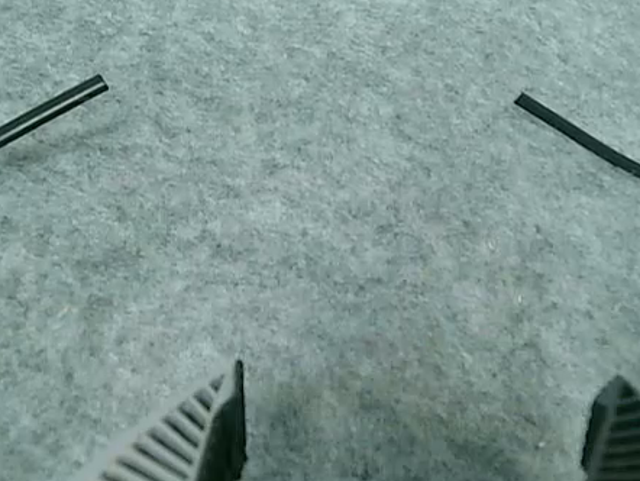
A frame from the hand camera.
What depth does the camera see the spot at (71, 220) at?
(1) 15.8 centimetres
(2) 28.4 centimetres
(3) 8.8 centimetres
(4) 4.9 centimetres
1
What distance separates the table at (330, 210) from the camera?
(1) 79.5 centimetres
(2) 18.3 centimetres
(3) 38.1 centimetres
2
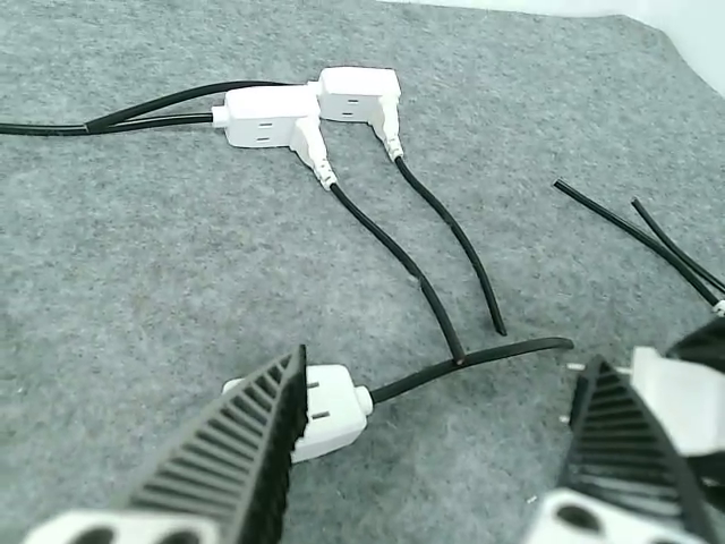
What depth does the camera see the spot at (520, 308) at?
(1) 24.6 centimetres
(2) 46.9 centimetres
1
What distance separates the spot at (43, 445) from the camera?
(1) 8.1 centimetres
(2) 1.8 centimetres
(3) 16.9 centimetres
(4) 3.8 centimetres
3
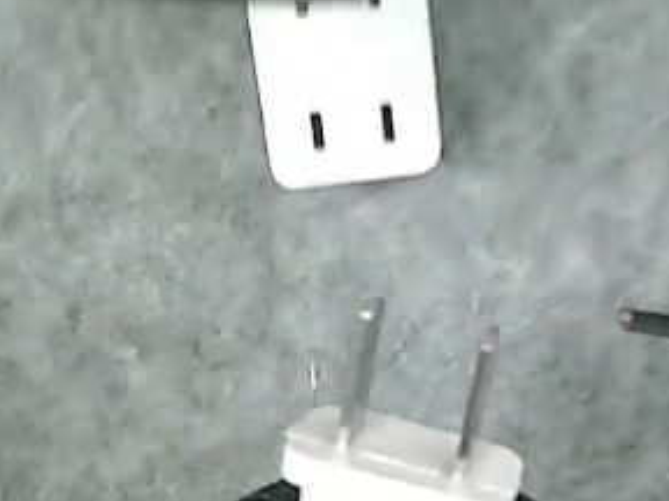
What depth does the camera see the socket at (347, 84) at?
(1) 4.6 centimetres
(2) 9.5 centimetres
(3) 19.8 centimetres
3
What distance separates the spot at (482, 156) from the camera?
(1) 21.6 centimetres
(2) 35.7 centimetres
1
